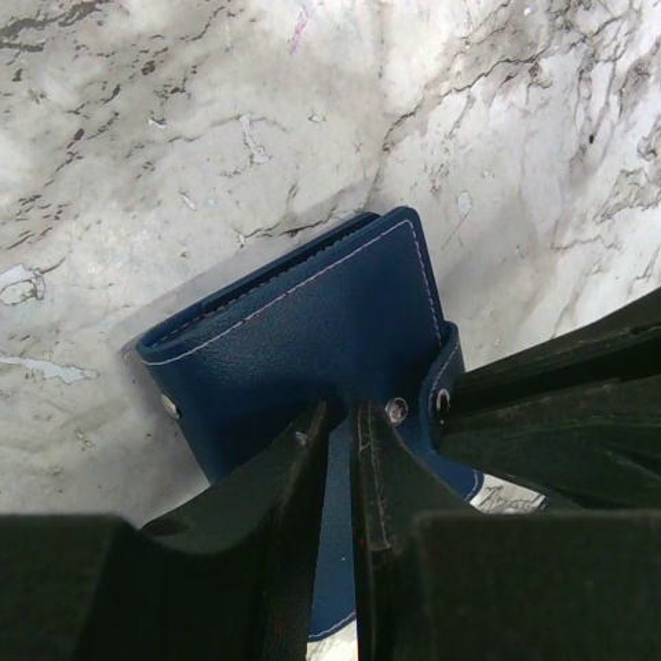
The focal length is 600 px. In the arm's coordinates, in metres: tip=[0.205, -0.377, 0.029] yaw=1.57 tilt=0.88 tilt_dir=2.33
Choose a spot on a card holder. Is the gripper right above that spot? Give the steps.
Card holder: at (316, 322)
Going straight down, the gripper lands at: (291, 388)
Offset right in the image ≈ -0.004 m
Offset up in the image ≈ 0.023 m
Image right, in the arm's axes = (cos(yaw), sin(yaw)) = (cos(1.57), sin(1.57)) = (0.001, 1.000)
Image up, in the arm's axes = (-sin(yaw), cos(yaw)) = (-1.000, 0.001)
Move = offset right · image right + offset up · image up = -0.004 · (0.001, 1.000) + 0.023 · (-1.000, 0.001) = (-0.023, -0.004) m
Goal = tip + move = (0.205, -0.377) + (-0.023, -0.004) = (0.182, -0.381) m
Distance to move = √((-0.023)² + (-0.004)²) = 0.023 m
Lined up (within 0.02 m)? 0.023 ≥ 0.02, so no
